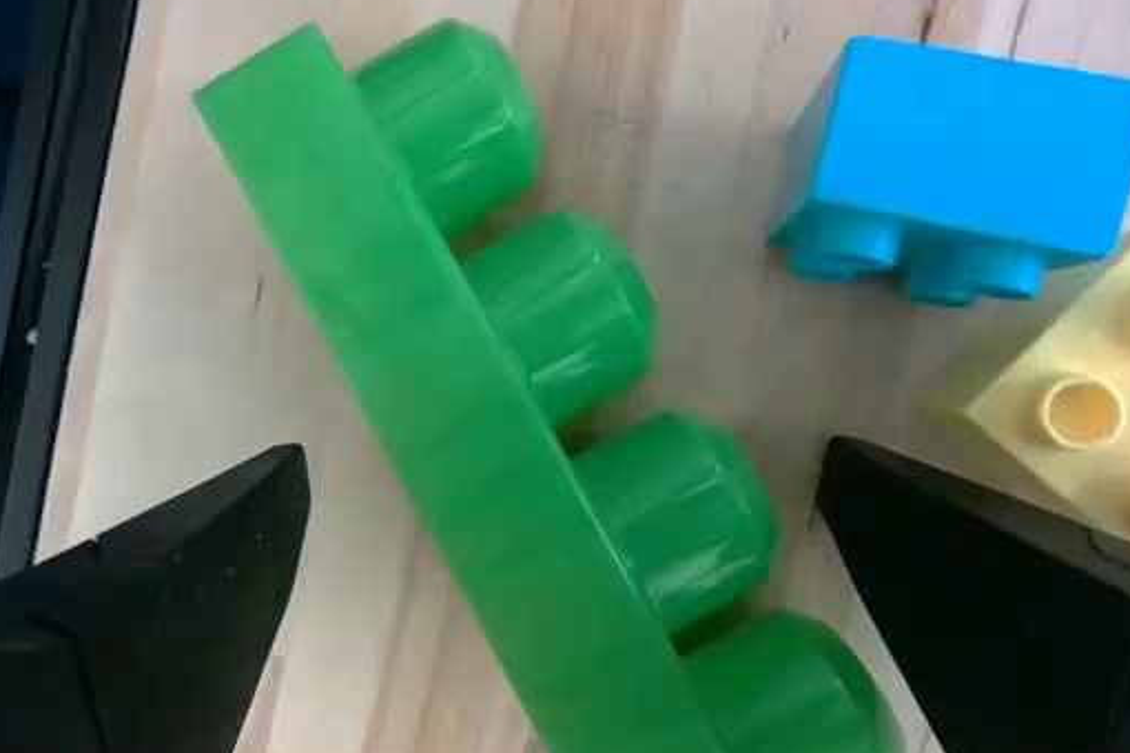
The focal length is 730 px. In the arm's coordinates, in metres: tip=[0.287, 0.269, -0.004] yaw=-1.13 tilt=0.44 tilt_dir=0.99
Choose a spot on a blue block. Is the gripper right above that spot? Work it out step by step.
Blue block: pixel (976, 167)
Going straight down, the gripper lands at: (588, 483)
Error right in the picture ≈ 0.044 m
Error up in the picture ≈ 0.038 m
Picture right, in the arm's axes = (cos(yaw), sin(yaw)) = (cos(-1.13), sin(-1.13)) = (0.427, -0.904)
Picture up, in the arm's axes = (-sin(yaw), cos(yaw)) = (0.904, 0.427)
Move = error right · picture right + error up · picture up = 0.044 · (0.427, -0.904) + 0.038 · (0.904, 0.427) = (0.053, -0.024) m
Target = tip + move = (0.287, 0.269) + (0.053, -0.024) = (0.340, 0.245) m
Length of the move = √(0.053² + (-0.024)²) = 0.058 m
Lined up (within 0.02 m)? 0.058 ≥ 0.02, so no
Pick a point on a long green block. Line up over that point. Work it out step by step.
Long green block: pixel (521, 432)
Going straight down, the gripper lands at: (588, 483)
Error right in the picture ≈ -0.003 m
Error up in the picture ≈ 0.010 m
Picture right, in the arm's axes = (cos(yaw), sin(yaw)) = (cos(-1.13), sin(-1.13)) = (0.427, -0.904)
Picture up, in the arm's axes = (-sin(yaw), cos(yaw)) = (0.904, 0.427)
Move = error right · picture right + error up · picture up = -0.003 · (0.427, -0.904) + 0.010 · (0.904, 0.427) = (0.008, 0.007) m
Target = tip + move = (0.287, 0.269) + (0.008, 0.007) = (0.295, 0.276) m
Length of the move = √(0.008² + 0.007²) = 0.011 m
Lined up already (within 0.02 m)? 0.011 < 0.02, so yes
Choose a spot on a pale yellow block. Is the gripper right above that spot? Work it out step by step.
Pale yellow block: pixel (1120, 410)
Going straight down, the gripper lands at: (588, 483)
Error right in the picture ≈ 0.061 m
Error up in the picture ≈ 0.013 m
Picture right, in the arm's axes = (cos(yaw), sin(yaw)) = (cos(-1.13), sin(-1.13)) = (0.427, -0.904)
Picture up, in the arm's axes = (-sin(yaw), cos(yaw)) = (0.904, 0.427)
Move = error right · picture right + error up · picture up = 0.061 · (0.427, -0.904) + 0.013 · (0.904, 0.427) = (0.038, -0.050) m
Target = tip + move = (0.287, 0.269) + (0.038, -0.050) = (0.325, 0.219) m
Length of the move = √(0.038² + (-0.050)²) = 0.063 m
Lined up (within 0.02 m)? 0.063 ≥ 0.02, so no
